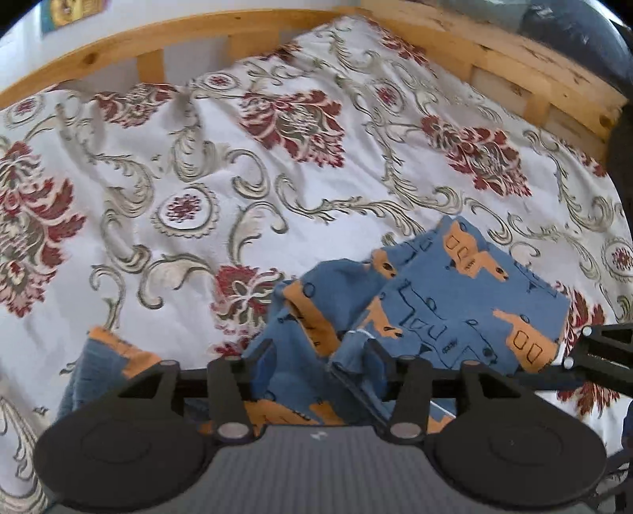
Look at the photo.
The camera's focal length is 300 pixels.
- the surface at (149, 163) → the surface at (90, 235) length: 12.8 centimetres.
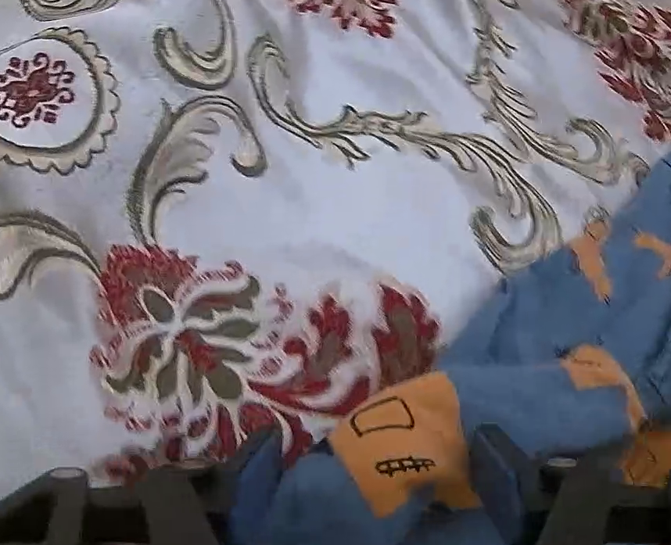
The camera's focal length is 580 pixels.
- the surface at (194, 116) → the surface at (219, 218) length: 4.3 centimetres.
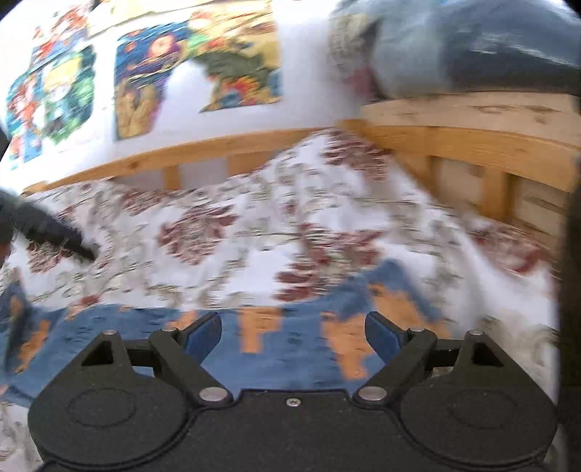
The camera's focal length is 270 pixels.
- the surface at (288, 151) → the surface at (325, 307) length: 47.3 centimetres.
